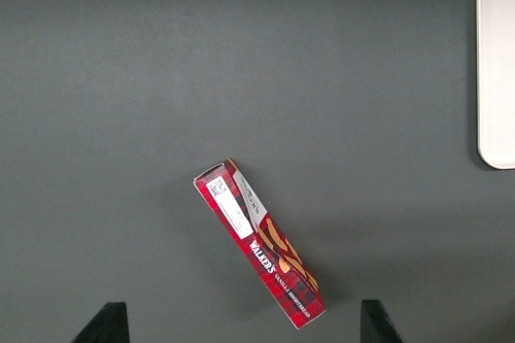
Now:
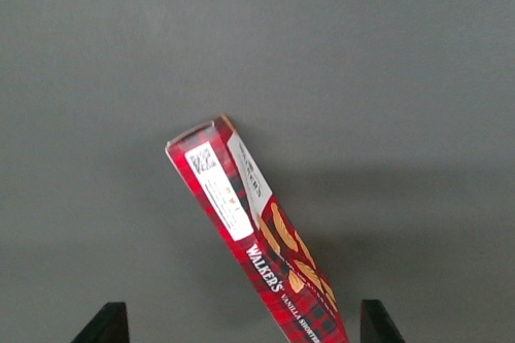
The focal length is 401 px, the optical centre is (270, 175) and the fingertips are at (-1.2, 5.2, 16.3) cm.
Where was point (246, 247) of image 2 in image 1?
[248, 242]
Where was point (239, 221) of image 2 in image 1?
[243, 226]
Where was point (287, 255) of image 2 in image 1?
[279, 251]
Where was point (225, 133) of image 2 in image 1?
[231, 170]
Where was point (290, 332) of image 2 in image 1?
[283, 302]
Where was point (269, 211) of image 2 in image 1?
[265, 223]
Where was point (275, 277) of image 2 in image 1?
[269, 262]
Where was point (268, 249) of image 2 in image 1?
[263, 244]
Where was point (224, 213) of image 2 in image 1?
[233, 221]
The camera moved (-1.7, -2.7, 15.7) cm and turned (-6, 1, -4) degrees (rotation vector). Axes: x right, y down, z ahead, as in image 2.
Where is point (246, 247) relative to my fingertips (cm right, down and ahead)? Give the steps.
Same point in image 1: (248, 242)
Lens distortion: small
Corrected for the turn = (248, 242) rotated by (6, -1, 4) degrees = (238, 198)
Shift in y = 198 - 247 = -49 px
Pixels from centre = 198 - 175 = 23 px
Depth = (focal length · move down - pixels from centre · move ahead) / shift = (401 · (-2.7) - 23 · 15.7) / (-49) = (-1082.7 - 361.1) / (-49) = -1443.8 / (-49) = 29.5 cm
Right of the camera = (x - centre x) · depth / focal length = (246 - 270) · 29.5 / 401 = -1.8 cm
Down from the camera = (y - centre y) · depth / focal length = (247 - 175) · 29.5 / 401 = 5.3 cm
Offset = (right, down, depth) - fingertips = (-1.8, 5.3, 29.5) - (-1.2, 5.2, 16.3) = (-0.6, 0.1, 13.2) cm
If I closed now, would that point be between the fingertips? no
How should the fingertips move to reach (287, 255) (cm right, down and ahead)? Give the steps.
Same point in image 1: (279, 251)
Lens distortion: small
Corrected for the turn = (279, 251) rotated by (6, -1, 4) degrees = (268, 208)
Shift in y = 208 - 255 = -47 px
Pixels from centre = 208 - 175 = 33 px
Depth = (focal length · move down - pixels from centre · move ahead) / shift = (401 · (-2.7) - 33 · 15.7) / (-47) = (-1082.7 - 518.1) / (-47) = -1600.8 / (-47) = 34.1 cm
Right of the camera = (x - centre x) · depth / focal length = (287 - 270) · 34.1 / 401 = 1.4 cm
Down from the camera = (y - centre y) · depth / focal length = (255 - 175) · 34.1 / 401 = 6.8 cm
Offset = (right, down, depth) - fingertips = (1.4, 6.8, 34.1) - (-1.2, 5.2, 16.3) = (2.6, 1.6, 17.8) cm
If I closed now, would that point be between the fingertips? no
